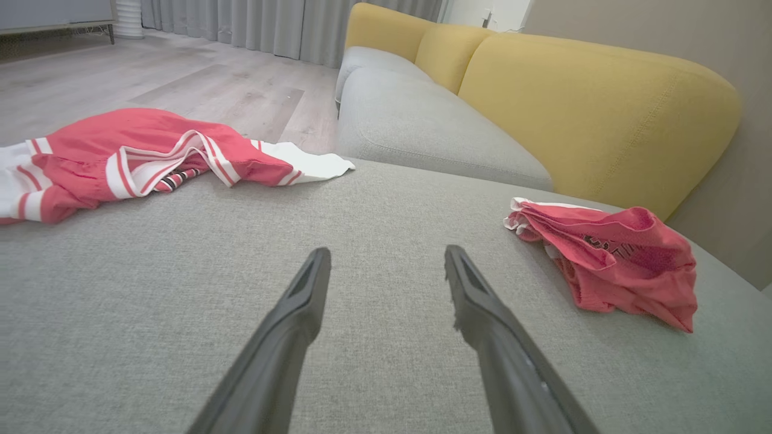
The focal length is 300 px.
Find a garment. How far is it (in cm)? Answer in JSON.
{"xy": [623, 258], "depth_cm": 28.5}
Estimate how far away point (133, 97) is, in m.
1.405
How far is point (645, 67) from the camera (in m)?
0.659
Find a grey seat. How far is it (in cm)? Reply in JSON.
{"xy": [408, 125], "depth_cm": 75.2}
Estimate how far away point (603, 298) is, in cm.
27.5
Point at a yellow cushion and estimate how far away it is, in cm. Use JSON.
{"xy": [451, 41], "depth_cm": 178.4}
